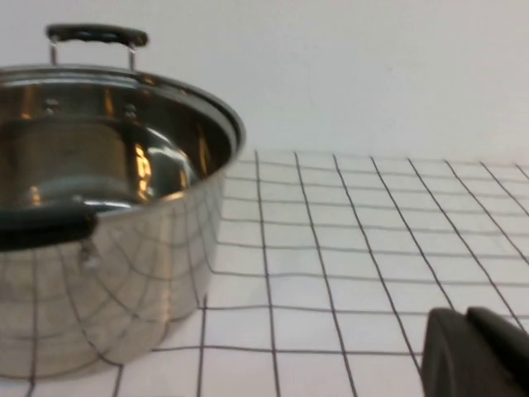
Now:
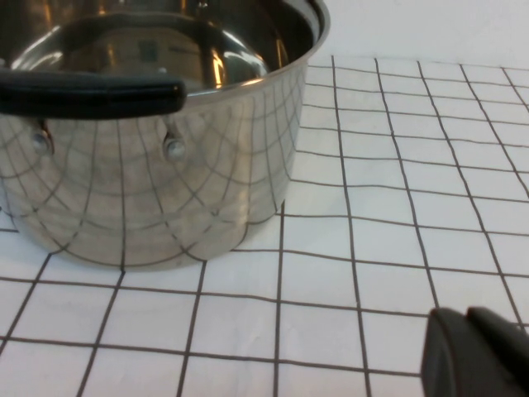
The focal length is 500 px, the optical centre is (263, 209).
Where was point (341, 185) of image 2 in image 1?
[263, 275]
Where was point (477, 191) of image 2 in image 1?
[388, 274]
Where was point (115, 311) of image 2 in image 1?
out of view
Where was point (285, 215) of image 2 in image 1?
[207, 308]
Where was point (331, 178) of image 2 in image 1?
[253, 268]
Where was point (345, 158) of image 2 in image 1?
[267, 248]
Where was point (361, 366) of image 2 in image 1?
out of view
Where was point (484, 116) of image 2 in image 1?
[393, 204]
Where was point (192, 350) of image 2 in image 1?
out of view
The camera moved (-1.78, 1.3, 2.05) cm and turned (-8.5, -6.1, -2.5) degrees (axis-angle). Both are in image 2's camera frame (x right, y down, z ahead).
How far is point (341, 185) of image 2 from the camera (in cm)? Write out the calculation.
In image 1: (263, 275)
Lens distortion: small
Corrected for the turn = (263, 275) rotated by (8.5, 6.1, 2.5) degrees = (315, 202)
Shift in x = 315 - 341 = -26 px
Pixels from centre = 315 - 263 = 52 px
Depth = (focal length * move right - pixels from centre * move ahead) / shift = (500 * (-1.78) - 52 * 2.05) / (-26) = (-890 - 106.6) / (-26) = -996.6 / (-26) = 38.3 cm
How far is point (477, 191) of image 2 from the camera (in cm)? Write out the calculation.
In image 1: (388, 274)
Lens distortion: small
Corrected for the turn = (388, 274) rotated by (8.5, 6.1, 2.5) degrees = (444, 207)
Shift in x = 444 - 477 = -33 px
Pixels from centre = 444 - 263 = 181 px
Depth = (focal length * move right - pixels from centre * move ahead) / shift = (500 * (-1.78) - 181 * 2.05) / (-33) = (-890 - 371.05) / (-33) = -1261.05 / (-33) = 38.2 cm
